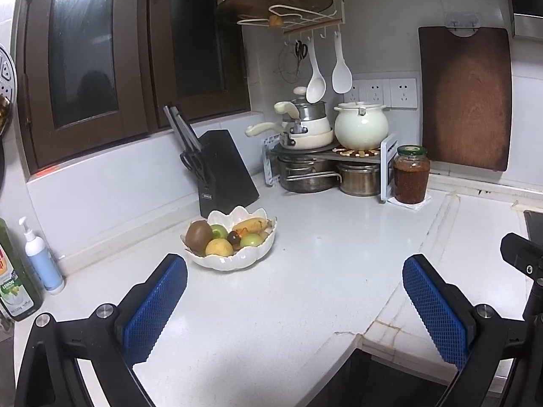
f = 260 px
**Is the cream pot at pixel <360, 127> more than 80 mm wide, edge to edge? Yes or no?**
Yes

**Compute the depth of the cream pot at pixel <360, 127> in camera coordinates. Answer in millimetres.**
680

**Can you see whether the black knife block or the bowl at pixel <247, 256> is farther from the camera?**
black knife block

